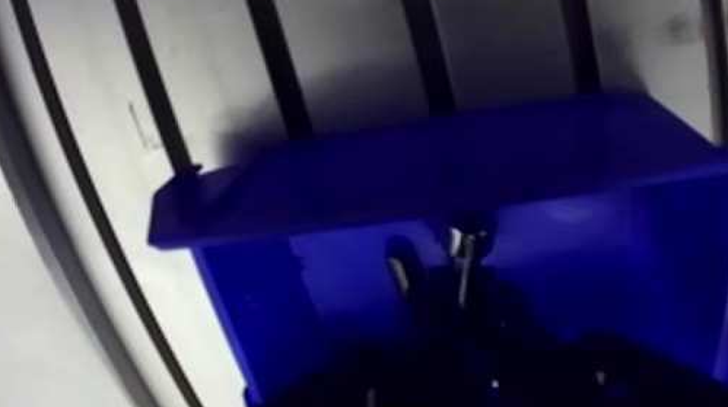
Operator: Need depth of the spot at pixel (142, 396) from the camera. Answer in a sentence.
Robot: From the lens, the spot at pixel (142, 396) is about 0.261 metres away.
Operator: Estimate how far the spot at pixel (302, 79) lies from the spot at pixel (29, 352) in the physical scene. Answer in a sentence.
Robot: The straight-line distance between the spot at pixel (29, 352) and the spot at pixel (302, 79) is 0.207 metres.
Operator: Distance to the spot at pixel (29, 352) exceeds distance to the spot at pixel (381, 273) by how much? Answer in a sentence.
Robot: How much farther the spot at pixel (29, 352) is than the spot at pixel (381, 273) from the camera: 0.040 metres.
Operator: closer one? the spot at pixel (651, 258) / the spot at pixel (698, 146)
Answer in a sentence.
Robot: Of the two, the spot at pixel (651, 258) and the spot at pixel (698, 146), the one nearest the camera is the spot at pixel (698, 146).
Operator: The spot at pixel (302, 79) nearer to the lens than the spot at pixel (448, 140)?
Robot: No
